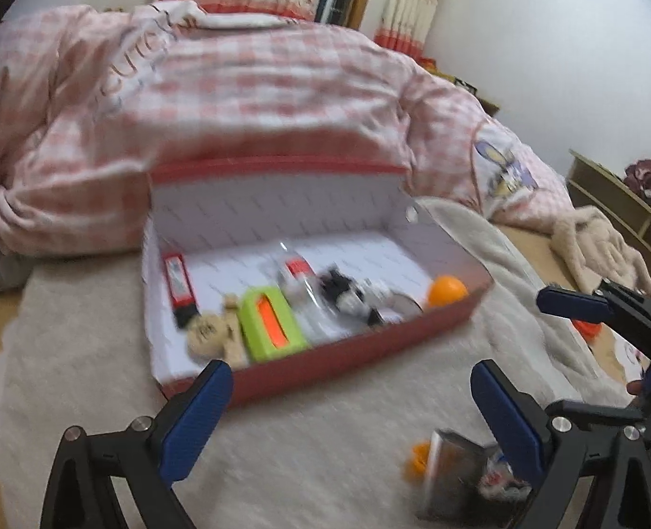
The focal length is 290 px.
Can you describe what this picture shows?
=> Black gripper arms with blue pads reach toward an open box of small objects on a blanket-covered bed, with a pink checked quilt behind it.
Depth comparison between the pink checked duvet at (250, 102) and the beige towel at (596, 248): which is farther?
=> the beige towel
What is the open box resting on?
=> A light grey blanket
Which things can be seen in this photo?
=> An open box of small items, a pink checked quilt, a light blanket, some furniture, a curtain and black gripper arms with blue pads are in view.
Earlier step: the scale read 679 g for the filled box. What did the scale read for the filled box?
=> The scale read 679 g.
